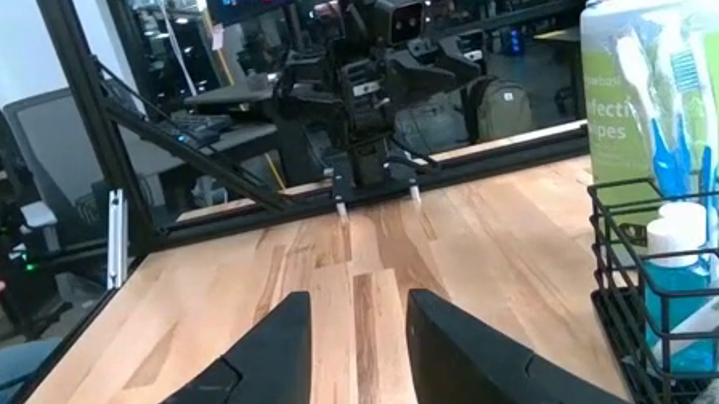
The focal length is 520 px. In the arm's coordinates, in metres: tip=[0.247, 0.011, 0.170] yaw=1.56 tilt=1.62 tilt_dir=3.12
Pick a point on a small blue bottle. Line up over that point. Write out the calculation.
Small blue bottle: at (679, 274)
Spot straight below the gripper: below the picture
Offset right in the picture: about 0.159 m
Offset up in the picture: about 0.154 m
Picture right, in the arm's axes = (cos(yaw), sin(yaw)) = (cos(1.56), sin(1.56)) = (0.011, 1.000)
Picture up, in the arm's axes = (-sin(yaw), cos(yaw)) = (-1.000, 0.011)
Move = offset right * picture right + offset up * picture up = 0.159 * (0.011, 1.000) + 0.154 * (-1.000, 0.011) = (-0.152, 0.161) m
New position = tip + move = (0.247, 0.011) + (-0.152, 0.161) = (0.095, 0.172) m
Distance to move = sqrt((-0.152)^2 + 0.161^2) = 0.221 m
Already lined up (within 0.02 m)? 0.221 >= 0.02, so no
